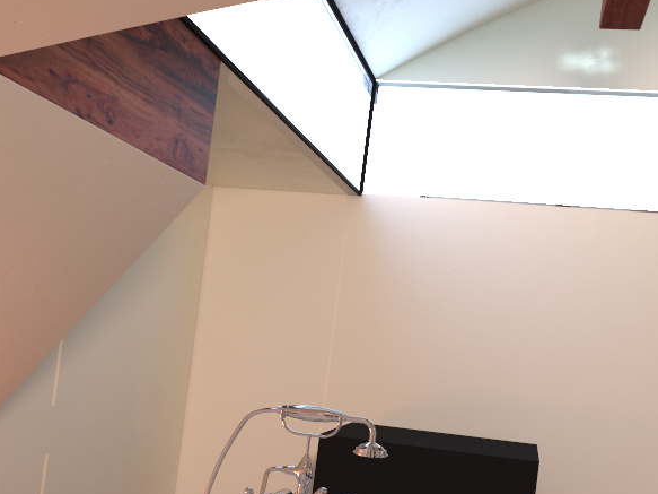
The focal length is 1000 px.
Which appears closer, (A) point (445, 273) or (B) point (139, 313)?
(B) point (139, 313)

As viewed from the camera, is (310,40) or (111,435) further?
(111,435)

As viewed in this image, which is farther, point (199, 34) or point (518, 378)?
point (518, 378)

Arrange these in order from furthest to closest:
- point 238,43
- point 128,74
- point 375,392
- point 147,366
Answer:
point 375,392 → point 147,366 → point 238,43 → point 128,74

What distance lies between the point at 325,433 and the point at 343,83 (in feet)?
5.52

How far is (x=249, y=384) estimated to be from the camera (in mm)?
5230

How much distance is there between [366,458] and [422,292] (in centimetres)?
134

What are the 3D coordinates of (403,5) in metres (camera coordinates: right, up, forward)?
(0.33, 1.07, 4.57)

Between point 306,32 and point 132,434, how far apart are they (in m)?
1.98

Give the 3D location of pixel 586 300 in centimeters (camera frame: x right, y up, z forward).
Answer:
(126, -26, 496)

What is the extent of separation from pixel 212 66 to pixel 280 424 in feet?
9.03

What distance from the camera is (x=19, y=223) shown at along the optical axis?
2161 mm

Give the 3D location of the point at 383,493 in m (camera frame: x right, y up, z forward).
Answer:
(0.22, -0.98, 3.94)

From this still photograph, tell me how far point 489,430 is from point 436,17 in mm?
2018

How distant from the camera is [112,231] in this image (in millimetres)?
2569

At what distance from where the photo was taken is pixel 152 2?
5.71 ft

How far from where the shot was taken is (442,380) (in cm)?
504

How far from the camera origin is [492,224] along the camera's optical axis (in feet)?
16.7

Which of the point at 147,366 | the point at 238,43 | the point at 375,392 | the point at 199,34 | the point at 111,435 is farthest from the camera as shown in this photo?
the point at 375,392

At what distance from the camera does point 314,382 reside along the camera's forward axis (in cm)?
517

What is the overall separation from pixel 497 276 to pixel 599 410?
0.82 metres

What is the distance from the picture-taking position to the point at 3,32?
1615mm

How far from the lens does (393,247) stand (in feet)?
17.0
